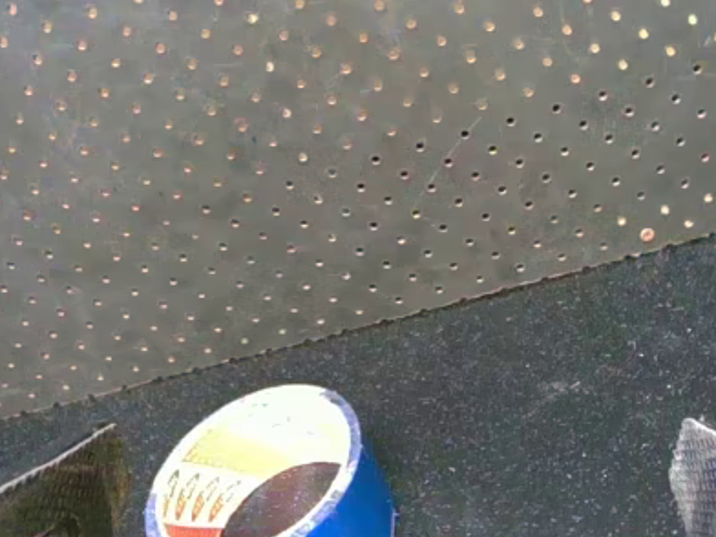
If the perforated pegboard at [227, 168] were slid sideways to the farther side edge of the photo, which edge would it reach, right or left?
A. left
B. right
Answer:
B.
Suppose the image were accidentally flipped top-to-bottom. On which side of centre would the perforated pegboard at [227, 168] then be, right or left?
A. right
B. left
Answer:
B.
